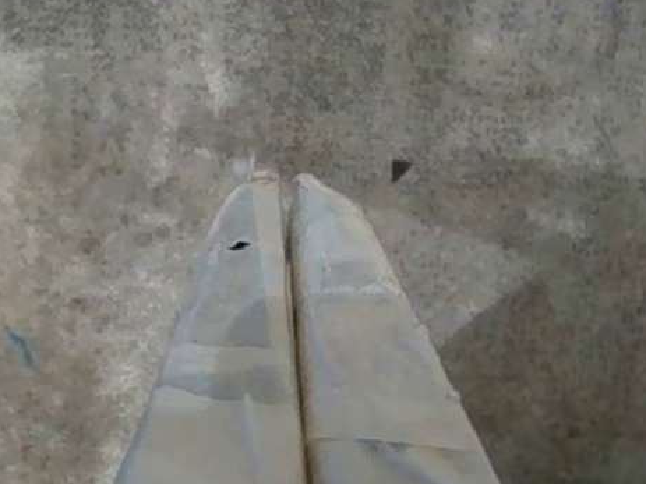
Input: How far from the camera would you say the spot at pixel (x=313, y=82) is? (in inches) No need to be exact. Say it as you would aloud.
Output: twenty inches
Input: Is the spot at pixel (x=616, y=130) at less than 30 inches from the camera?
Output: yes
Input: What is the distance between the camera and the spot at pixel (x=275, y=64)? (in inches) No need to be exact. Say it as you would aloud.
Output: twenty inches
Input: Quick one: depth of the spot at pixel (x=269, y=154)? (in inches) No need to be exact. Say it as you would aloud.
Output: twenty inches
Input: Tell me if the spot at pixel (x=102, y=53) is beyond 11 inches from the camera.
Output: yes
